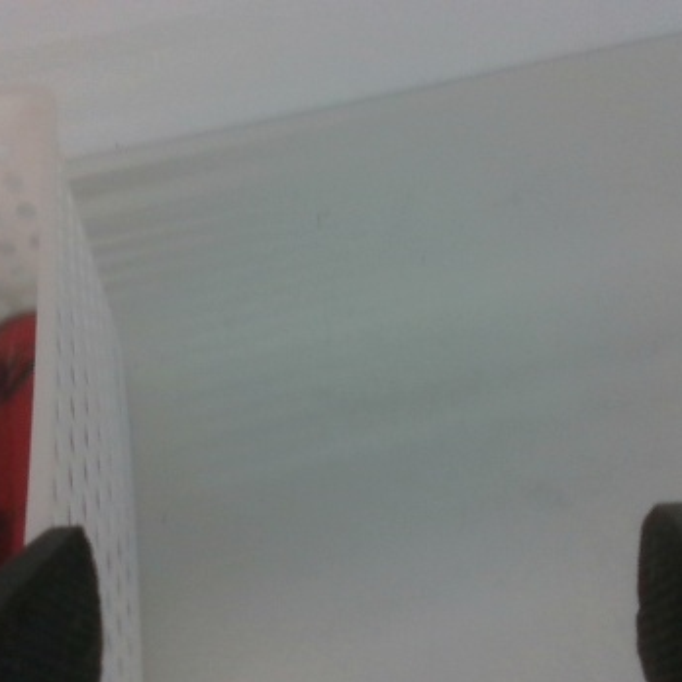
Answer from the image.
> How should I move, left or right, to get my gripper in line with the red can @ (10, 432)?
Left, judging by the image.
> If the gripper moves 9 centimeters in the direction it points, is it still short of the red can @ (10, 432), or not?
Yes.
